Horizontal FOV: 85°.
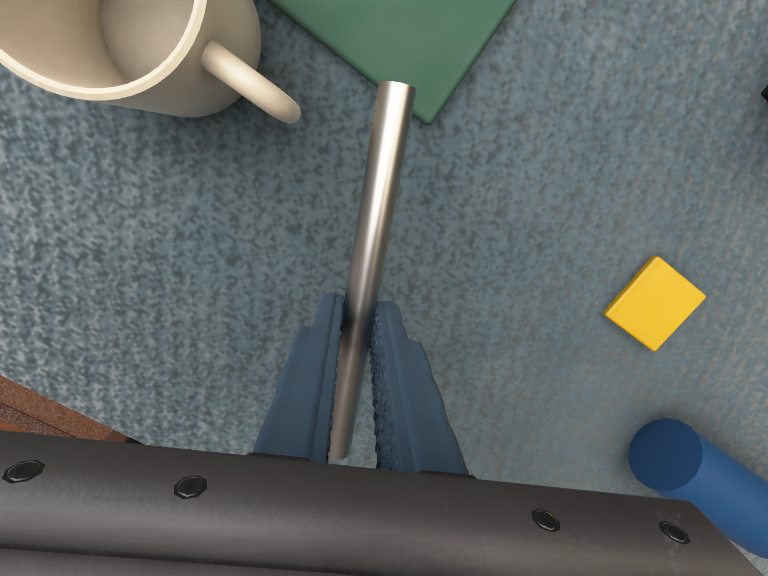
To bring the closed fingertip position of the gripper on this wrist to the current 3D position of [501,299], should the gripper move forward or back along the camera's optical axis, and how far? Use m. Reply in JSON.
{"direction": "forward", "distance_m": 0.080}

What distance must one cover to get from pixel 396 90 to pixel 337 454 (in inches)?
6.83

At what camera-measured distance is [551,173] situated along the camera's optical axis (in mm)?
264

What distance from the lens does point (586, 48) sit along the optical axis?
0.24 metres

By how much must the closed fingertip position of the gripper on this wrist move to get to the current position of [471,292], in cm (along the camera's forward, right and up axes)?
(7.7, 7.3, 1.3)

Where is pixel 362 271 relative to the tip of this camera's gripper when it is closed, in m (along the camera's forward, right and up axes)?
(-0.021, 0.004, 0.023)

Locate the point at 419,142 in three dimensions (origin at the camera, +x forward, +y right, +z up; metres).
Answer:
(0.253, 0.022, 0.089)

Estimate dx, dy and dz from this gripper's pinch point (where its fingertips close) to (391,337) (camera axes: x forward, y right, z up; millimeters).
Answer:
(-46, 16, -3)

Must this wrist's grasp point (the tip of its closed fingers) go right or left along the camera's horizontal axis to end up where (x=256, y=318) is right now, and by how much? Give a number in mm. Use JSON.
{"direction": "left", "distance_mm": 73}

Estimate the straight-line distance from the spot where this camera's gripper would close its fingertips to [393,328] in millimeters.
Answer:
41

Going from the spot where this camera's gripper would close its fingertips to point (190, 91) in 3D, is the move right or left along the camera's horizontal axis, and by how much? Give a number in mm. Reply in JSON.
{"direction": "left", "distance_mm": 70}

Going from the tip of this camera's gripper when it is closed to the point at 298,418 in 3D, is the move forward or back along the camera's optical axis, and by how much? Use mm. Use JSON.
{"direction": "back", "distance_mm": 105}

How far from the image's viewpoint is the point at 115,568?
0.05 meters

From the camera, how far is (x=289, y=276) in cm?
27.3

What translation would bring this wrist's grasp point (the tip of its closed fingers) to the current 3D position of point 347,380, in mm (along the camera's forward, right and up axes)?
(-5, -4, -29)

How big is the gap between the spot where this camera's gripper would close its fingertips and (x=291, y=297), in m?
0.09

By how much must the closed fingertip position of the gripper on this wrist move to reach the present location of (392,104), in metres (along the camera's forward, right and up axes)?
(-0.040, 0.017, 0.089)

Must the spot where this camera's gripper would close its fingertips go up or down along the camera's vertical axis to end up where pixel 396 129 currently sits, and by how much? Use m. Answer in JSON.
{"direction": "up", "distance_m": 0.080}
